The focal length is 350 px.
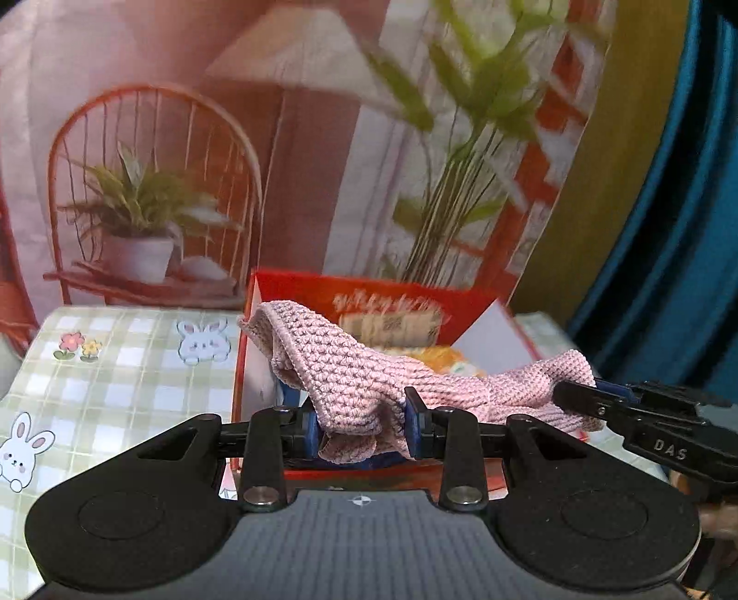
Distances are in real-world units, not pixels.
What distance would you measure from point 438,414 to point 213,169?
0.500 metres

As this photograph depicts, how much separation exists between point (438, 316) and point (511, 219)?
0.283 meters

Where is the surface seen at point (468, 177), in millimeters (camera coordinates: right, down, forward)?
(175, -216, 520)

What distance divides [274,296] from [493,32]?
0.501m

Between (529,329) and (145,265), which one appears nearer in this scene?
(145,265)

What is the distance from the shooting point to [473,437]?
82 mm

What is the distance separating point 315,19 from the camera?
341 mm

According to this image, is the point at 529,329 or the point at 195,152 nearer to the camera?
the point at 195,152

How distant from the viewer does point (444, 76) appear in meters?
0.412

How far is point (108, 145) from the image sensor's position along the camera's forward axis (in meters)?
0.388

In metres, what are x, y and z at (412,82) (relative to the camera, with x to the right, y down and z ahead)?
(0.072, -0.327, 0.416)

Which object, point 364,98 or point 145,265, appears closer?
point 364,98

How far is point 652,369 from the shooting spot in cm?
49.3

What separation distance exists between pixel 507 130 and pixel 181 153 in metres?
0.515

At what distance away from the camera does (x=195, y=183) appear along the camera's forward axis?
0.466m

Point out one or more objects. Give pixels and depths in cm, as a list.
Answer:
- counter (116, 388): 33.3 cm

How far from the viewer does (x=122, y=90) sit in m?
0.342

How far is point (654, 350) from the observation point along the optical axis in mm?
505
